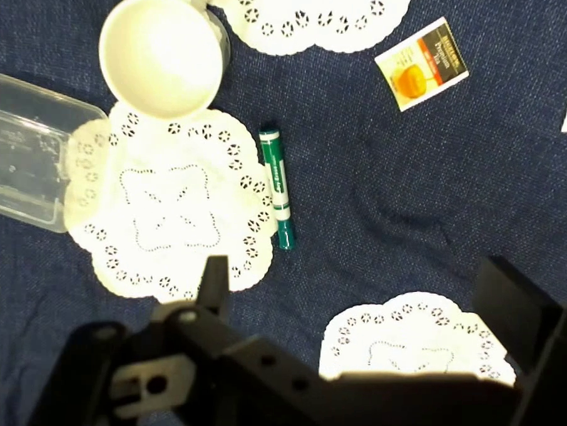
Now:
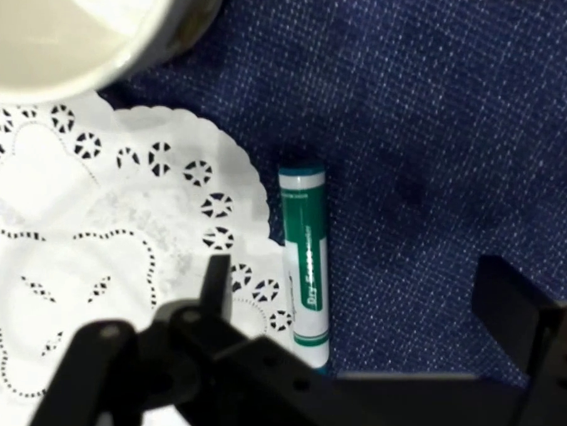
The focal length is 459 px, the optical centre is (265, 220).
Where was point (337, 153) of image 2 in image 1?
[284, 122]
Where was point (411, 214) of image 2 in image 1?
[320, 146]
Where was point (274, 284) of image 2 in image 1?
[262, 184]
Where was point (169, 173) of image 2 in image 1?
[212, 137]
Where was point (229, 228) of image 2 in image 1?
[240, 160]
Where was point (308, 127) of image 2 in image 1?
[270, 112]
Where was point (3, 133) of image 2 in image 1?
[134, 125]
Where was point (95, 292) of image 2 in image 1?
[180, 195]
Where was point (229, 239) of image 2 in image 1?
[240, 164]
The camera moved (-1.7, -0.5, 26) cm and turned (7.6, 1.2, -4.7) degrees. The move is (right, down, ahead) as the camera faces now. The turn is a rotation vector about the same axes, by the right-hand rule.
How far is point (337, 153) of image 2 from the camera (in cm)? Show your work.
Same point in image 1: (284, 122)
Lens distortion: small
Without the rotation = (284, 122) rotated by (-7.6, -1.2, 4.7) degrees = (279, 186)
Disparity in x = 279 − 337 = -58 px
Pixels from centre = 279 − 265 = 14 px
Depth = (focal length × move right − pixels from centre × move ahead) ÷ disparity = (459 × (-1.7) − 14 × 26) ÷ (-58) = (-780.3 − 364) ÷ (-58) = -1144.3 ÷ (-58) = 19.7 cm
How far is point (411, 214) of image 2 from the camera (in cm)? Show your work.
Same point in image 1: (320, 146)
Lens distortion: small
Without the rotation = (320, 146) rotated by (-7.6, -1.2, 4.7) degrees = (313, 212)
Disparity in x = 313 − 411 = -98 px
Pixels from centre = 313 − 265 = 48 px
Depth = (focal length × move right − pixels from centre × move ahead) ÷ disparity = (459 × (-1.7) − 48 × 26) ÷ (-98) = (-780.3 − 1248) ÷ (-98) = -2028.3 ÷ (-98) = 20.7 cm
